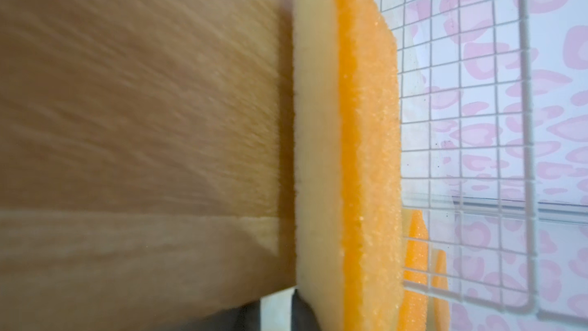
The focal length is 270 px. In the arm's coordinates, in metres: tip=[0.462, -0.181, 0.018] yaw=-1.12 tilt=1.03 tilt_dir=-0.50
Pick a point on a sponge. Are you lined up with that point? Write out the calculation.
Sponge: at (348, 142)
Spot straight below the gripper: (271, 307)
Gap right in the image: about -0.002 m
Gap up in the image: about 0.051 m
Image right, in the arm's axes = (cos(yaw), sin(yaw)) = (cos(-1.12), sin(-1.12)) = (0.436, -0.900)
Image up, in the arm's axes = (-sin(yaw), cos(yaw)) = (0.900, 0.436)
Move = gap right * image right + gap up * image up = -0.002 * (0.436, -0.900) + 0.051 * (0.900, 0.436) = (0.045, 0.024) m
Target = tip + move = (0.462, -0.181) + (0.045, 0.024) = (0.507, -0.157) m
Length of the move = sqrt(0.045^2 + 0.024^2) = 0.051 m
Lined up (within 0.02 m)? 0.051 >= 0.02, so no
